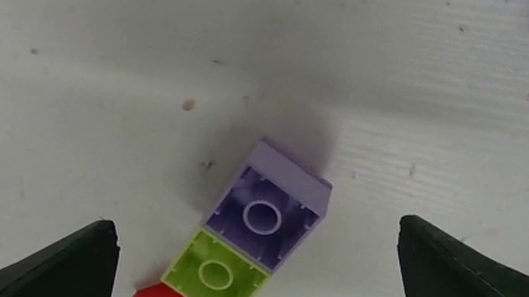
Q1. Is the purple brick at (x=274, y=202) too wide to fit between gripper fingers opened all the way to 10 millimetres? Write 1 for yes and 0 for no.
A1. 1

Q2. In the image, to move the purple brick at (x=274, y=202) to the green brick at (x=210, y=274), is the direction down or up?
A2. Down

